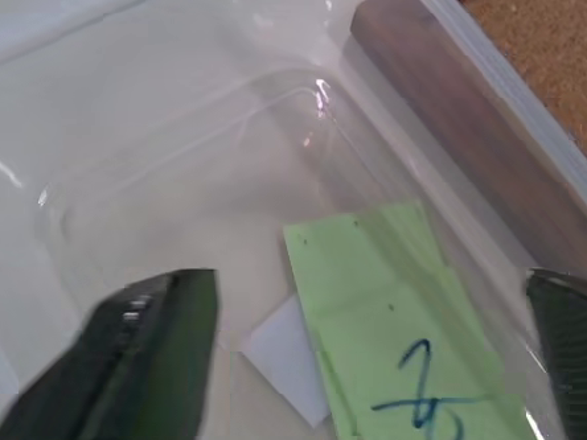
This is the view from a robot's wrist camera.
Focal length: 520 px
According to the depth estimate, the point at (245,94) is 186 mm from the camera.
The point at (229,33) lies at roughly 193 mm from the camera.
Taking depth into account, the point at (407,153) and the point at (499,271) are 51 mm apart.
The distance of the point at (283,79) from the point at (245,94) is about 15 mm.
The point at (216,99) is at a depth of 185 mm.
